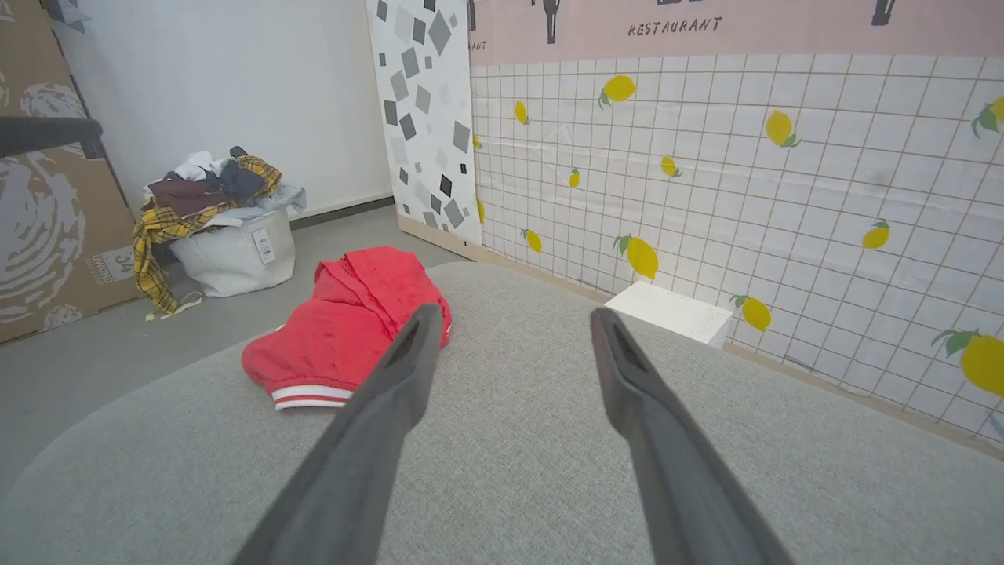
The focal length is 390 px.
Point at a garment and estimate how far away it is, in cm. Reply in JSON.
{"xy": [311, 362], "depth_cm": 29.9}
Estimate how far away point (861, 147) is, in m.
0.589
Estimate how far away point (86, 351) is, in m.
1.065
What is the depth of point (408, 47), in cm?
125.2
